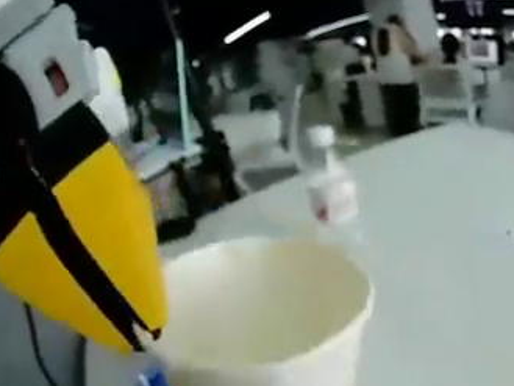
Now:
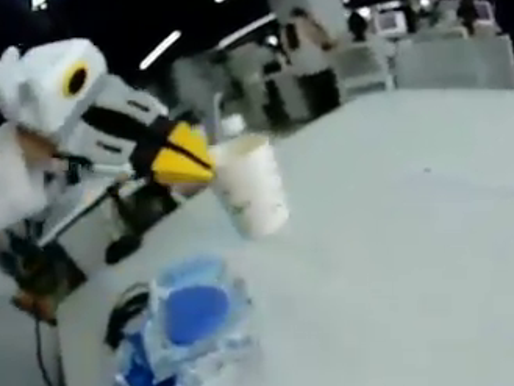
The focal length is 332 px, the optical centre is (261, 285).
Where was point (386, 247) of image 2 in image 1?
[449, 308]
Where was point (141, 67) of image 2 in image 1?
[225, 41]
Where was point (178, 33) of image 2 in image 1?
[268, 15]
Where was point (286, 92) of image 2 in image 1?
[366, 97]
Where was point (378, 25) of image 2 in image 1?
[470, 50]
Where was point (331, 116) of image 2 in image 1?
[412, 139]
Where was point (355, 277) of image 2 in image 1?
[411, 334]
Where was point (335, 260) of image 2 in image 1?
[394, 307]
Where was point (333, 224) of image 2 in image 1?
[399, 264]
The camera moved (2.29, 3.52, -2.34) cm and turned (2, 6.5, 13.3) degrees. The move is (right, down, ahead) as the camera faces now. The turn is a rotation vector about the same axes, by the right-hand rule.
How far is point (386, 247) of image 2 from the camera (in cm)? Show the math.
Same point in image 1: (449, 308)
Lens distortion: too large to triangulate
Depth ≈ 34.8 cm
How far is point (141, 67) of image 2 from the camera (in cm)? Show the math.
Same point in image 1: (225, 41)
Lens distortion: too large to triangulate
Depth ≈ 337.5 cm
